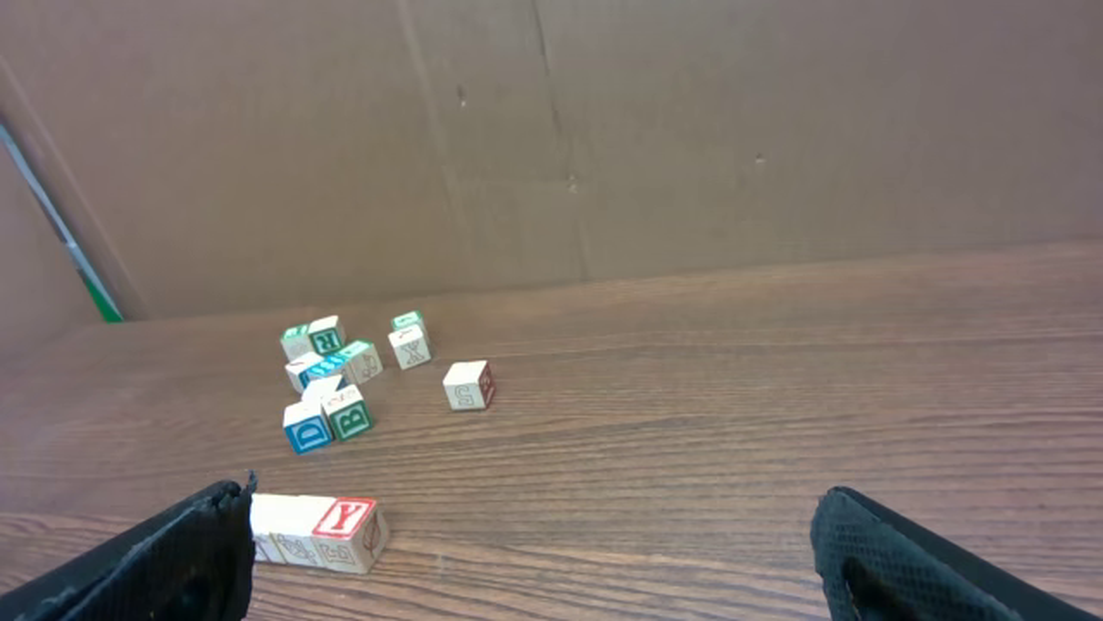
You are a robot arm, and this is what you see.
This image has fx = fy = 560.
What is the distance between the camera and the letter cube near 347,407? ~46.0 centimetres
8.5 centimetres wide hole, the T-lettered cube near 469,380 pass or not yes
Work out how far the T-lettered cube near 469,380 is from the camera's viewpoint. ~45.4 centimetres
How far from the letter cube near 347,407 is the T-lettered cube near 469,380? ~10.5 centimetres
